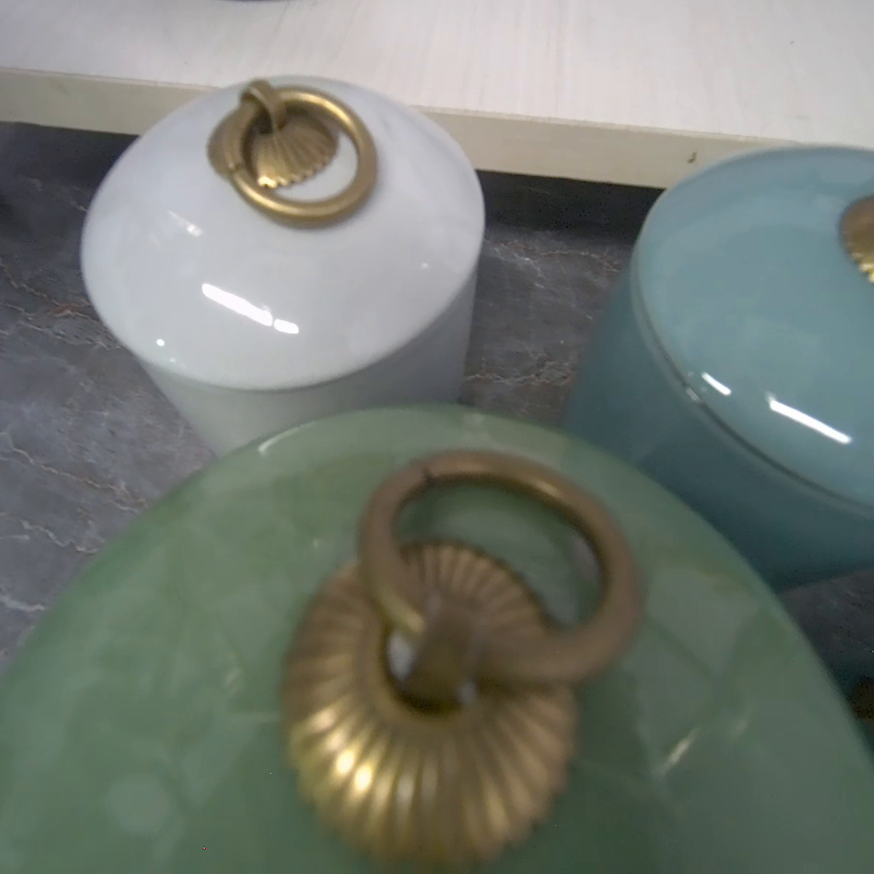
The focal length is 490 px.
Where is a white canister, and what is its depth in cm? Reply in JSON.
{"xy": [282, 241], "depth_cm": 7.5}
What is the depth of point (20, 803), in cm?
4.9
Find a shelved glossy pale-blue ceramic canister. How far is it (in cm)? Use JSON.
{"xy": [845, 365], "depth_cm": 7.1}
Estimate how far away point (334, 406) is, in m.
0.08
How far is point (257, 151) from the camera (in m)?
0.08
